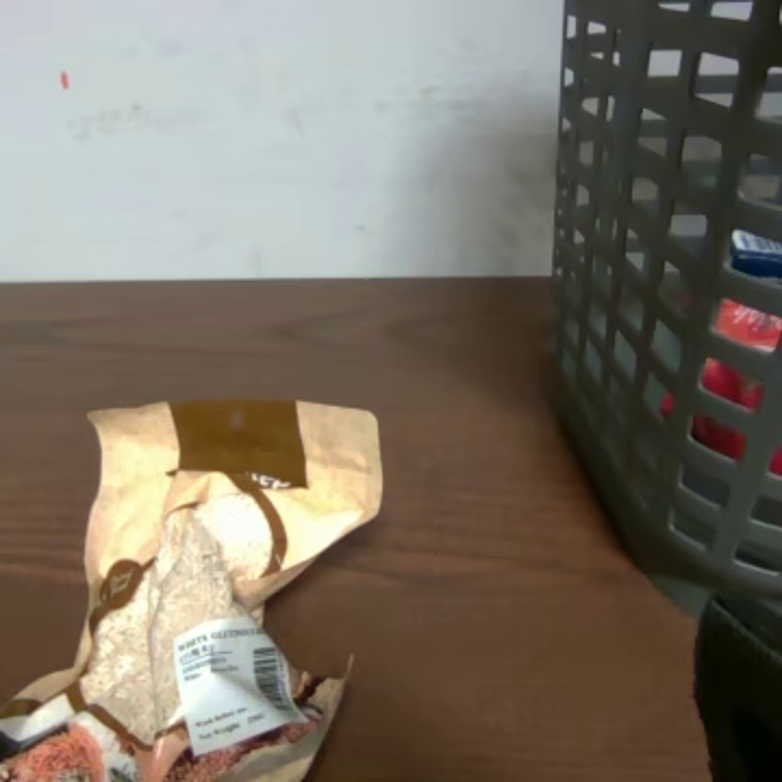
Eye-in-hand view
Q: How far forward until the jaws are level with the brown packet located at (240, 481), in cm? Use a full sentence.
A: The remaining forward travel before the fingers are even with the brown packet located at (240, 481) is 20.9 cm.
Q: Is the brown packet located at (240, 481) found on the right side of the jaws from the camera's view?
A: No.
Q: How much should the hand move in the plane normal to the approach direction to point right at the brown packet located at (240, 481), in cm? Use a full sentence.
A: The sideways and vertical offset from the gripper's axis to the brown packet located at (240, 481) is 2.8 cm left and 11.2 cm down.
